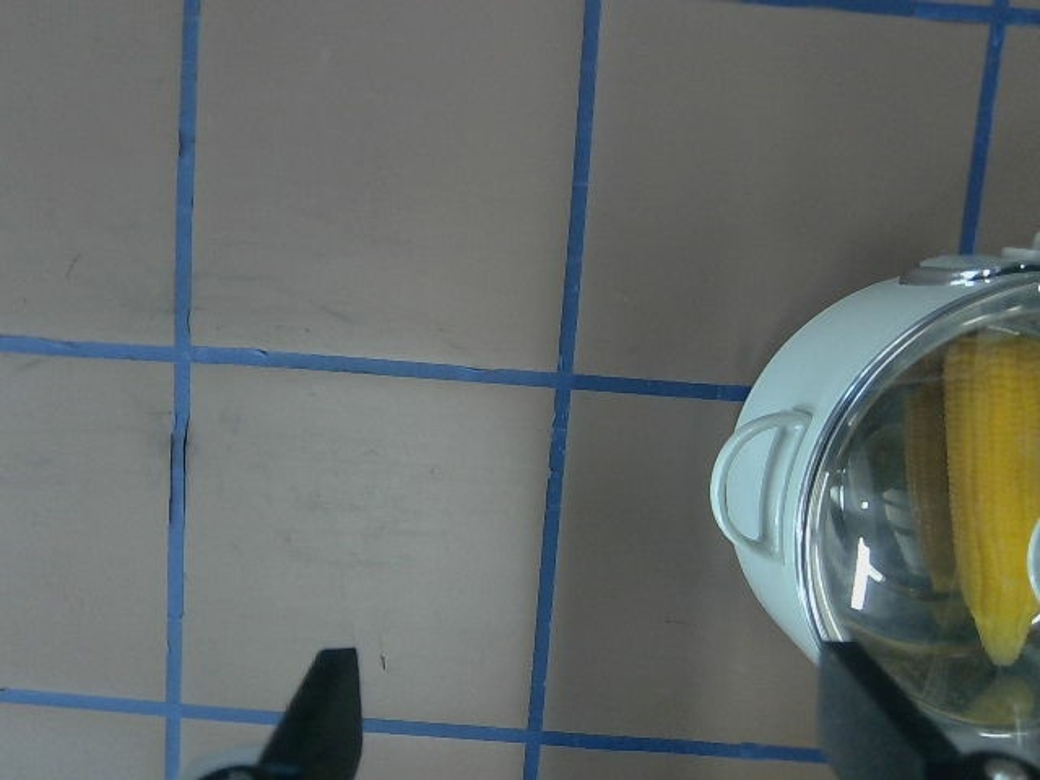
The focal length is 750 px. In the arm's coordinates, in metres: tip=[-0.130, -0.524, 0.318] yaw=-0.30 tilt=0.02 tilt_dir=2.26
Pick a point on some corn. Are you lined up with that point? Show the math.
Corn: at (992, 372)
Where the gripper would land: (550, 434)
Error right in the picture ~ 0.222 m
Error up in the picture ~ 0.045 m
Picture right, in the arm's axes = (cos(yaw), sin(yaw)) = (cos(-0.30), sin(-0.30)) = (0.955, -0.296)
Picture up, in the arm's axes = (-sin(yaw), cos(yaw)) = (0.296, 0.955)
Move = error right * picture right + error up * picture up = 0.222 * (0.955, -0.296) + 0.045 * (0.296, 0.955) = (0.225, -0.023) m
Target = tip + move = (-0.130, -0.524) + (0.225, -0.023) = (0.095, -0.547) m
Length of the move = sqrt(0.225**2 + (-0.023)**2) = 0.226 m
Lined up (within 0.02 m)? 0.226 >= 0.02, so no
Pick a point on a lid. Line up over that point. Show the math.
Lid: at (922, 488)
Where the gripper would land: (550, 434)
Error right in the picture ~ 0.215 m
Error up in the picture ~ -0.027 m
Picture right, in the arm's axes = (cos(yaw), sin(yaw)) = (cos(-0.30), sin(-0.30)) = (0.955, -0.296)
Picture up, in the arm's axes = (-sin(yaw), cos(yaw)) = (0.296, 0.955)
Move = error right * picture right + error up * picture up = 0.215 * (0.955, -0.296) + (-0.027) * (0.296, 0.955) = (0.197, -0.089) m
Target = tip + move = (-0.130, -0.524) + (0.197, -0.089) = (0.067, -0.613) m
Length of the move = sqrt(0.197**2 + (-0.089)**2) = 0.216 m
Already lined up (within 0.02 m)? 0.216 >= 0.02, so no
